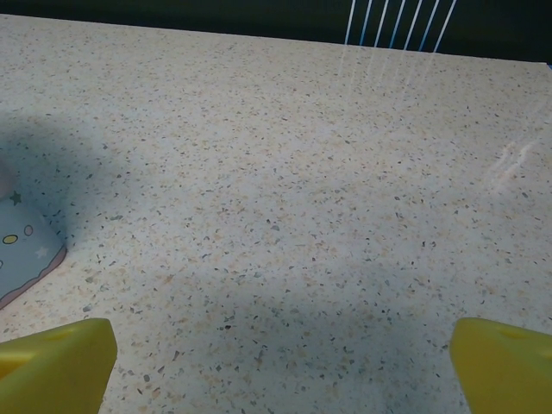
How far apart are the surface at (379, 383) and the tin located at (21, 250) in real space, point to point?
7.3 inches.
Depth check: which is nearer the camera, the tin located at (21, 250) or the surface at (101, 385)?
The surface at (101, 385).
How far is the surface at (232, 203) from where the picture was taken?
8.9 inches.
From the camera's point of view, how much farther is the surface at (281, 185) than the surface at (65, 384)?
6.5 inches.
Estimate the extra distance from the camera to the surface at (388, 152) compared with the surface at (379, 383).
4.4 inches.
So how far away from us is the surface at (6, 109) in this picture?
11.0 inches.
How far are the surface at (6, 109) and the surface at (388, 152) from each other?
12.6 inches.
